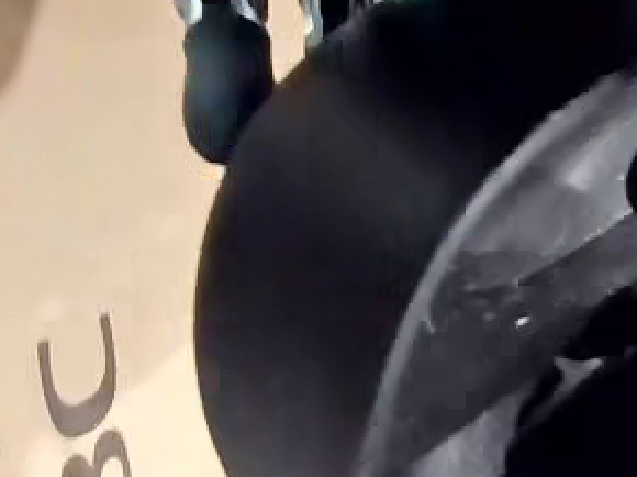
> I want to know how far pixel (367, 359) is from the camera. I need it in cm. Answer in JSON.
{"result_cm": 9.1}
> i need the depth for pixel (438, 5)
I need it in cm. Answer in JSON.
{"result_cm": 9.6}
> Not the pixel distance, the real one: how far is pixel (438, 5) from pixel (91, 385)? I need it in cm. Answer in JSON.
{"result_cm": 24.9}
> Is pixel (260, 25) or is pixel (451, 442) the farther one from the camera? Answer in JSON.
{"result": "pixel (451, 442)"}
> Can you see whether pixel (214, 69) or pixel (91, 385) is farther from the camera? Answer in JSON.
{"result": "pixel (91, 385)"}
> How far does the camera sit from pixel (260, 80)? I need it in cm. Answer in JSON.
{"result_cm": 12.2}
